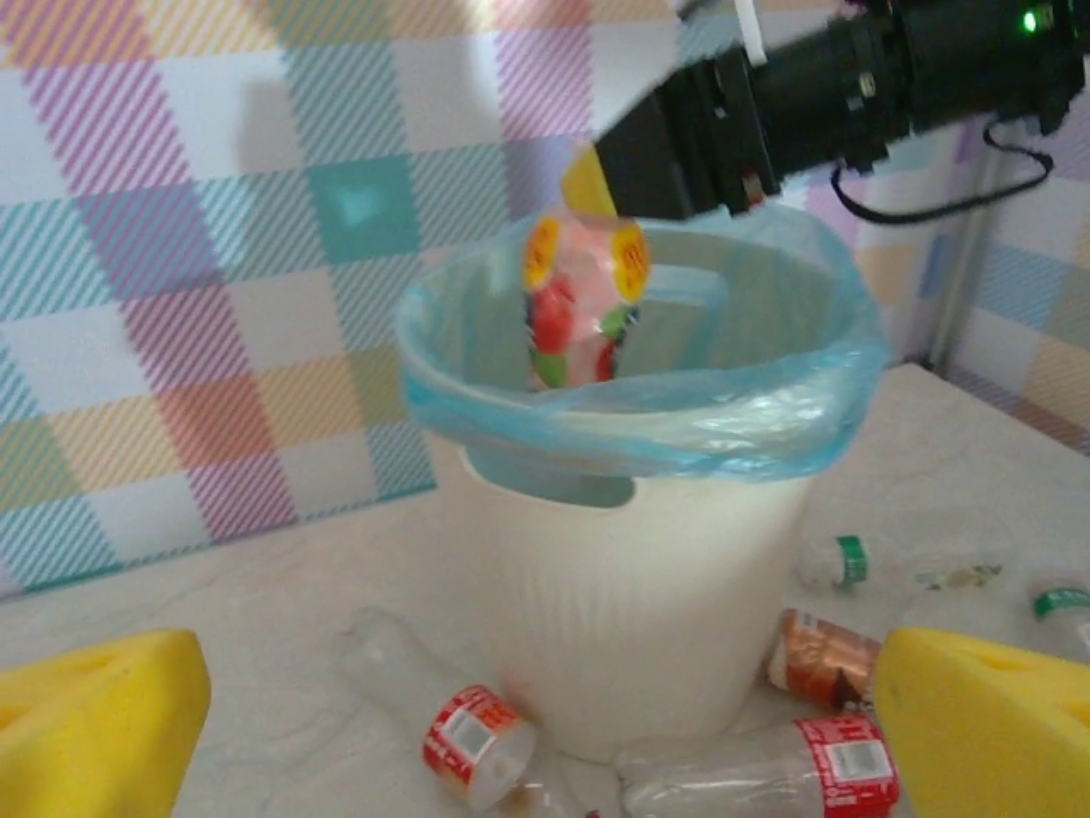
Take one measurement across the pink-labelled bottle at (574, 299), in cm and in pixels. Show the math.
Real size ≈ 6.0 cm
Edge pixels: (527, 299), (641, 299)
Size in the image = 641 − 527 = 114 px
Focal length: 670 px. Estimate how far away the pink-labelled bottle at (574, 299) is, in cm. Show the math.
Distance from the camera = focal length × real size ÷ size in the image = 670 × 6.0 ÷ 114 = 35.3 cm
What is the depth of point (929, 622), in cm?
54.0
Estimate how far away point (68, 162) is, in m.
0.499
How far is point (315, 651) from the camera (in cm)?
55.2
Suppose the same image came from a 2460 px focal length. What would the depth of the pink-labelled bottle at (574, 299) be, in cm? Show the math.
Distance from the camera = focal length × real size ÷ size in the image = 2460 × 6.0 ÷ 114 = 129.5 cm
